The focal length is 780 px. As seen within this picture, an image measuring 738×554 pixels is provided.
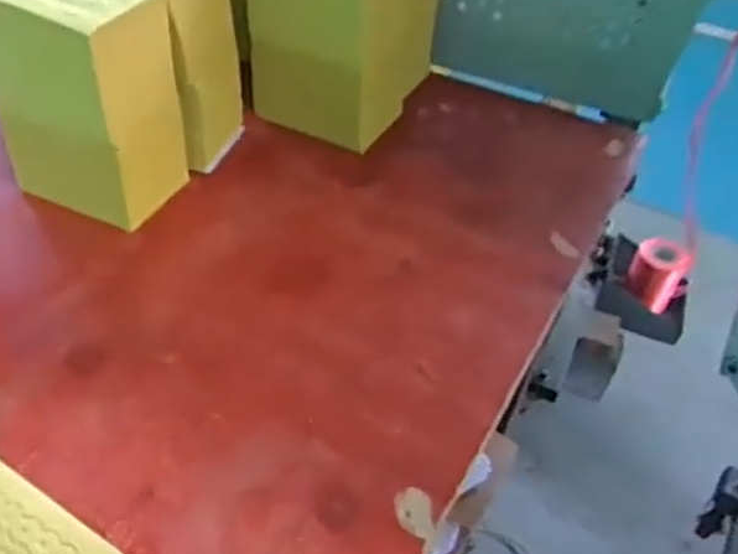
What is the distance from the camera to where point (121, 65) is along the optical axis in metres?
0.753

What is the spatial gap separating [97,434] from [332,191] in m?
0.406

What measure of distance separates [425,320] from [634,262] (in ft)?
4.045

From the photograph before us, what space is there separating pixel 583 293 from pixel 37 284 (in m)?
1.359

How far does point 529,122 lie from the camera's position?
1.111 m

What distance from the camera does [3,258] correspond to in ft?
2.577

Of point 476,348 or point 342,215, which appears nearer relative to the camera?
point 476,348

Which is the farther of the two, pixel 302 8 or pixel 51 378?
pixel 302 8

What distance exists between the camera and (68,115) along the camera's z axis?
0.772m

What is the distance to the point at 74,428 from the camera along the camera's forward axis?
0.654 metres

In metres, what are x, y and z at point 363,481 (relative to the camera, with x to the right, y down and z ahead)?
(-0.004, 0.170, 0.646)

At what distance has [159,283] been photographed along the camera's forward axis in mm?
793

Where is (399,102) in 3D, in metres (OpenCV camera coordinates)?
(0.037, -0.225, 1.058)

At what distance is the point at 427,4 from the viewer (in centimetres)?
105.4

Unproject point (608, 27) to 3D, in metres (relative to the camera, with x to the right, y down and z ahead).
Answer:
(0.303, -0.316, 1.085)

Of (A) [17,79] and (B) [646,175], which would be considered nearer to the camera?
(A) [17,79]

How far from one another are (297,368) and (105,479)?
20.0 cm

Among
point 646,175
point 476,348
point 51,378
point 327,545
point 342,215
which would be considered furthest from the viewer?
point 646,175

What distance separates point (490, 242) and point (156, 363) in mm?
388

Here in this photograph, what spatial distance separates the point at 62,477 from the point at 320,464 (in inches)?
8.49

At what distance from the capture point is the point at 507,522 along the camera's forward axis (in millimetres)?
1839

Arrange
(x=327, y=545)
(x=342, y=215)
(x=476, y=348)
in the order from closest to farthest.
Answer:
(x=327, y=545)
(x=476, y=348)
(x=342, y=215)

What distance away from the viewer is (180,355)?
28.52 inches
